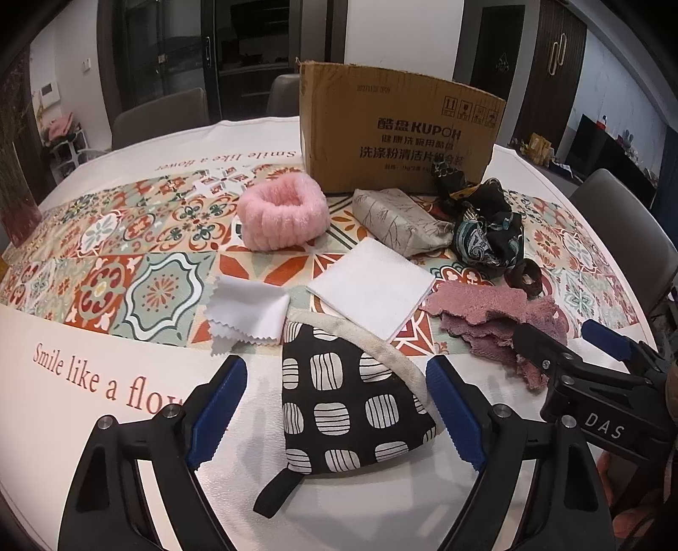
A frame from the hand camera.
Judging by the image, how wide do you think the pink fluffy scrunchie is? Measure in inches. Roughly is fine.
approx. 3 in
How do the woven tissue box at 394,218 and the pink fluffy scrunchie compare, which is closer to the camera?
the pink fluffy scrunchie
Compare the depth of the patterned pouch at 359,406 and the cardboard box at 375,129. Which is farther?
the cardboard box
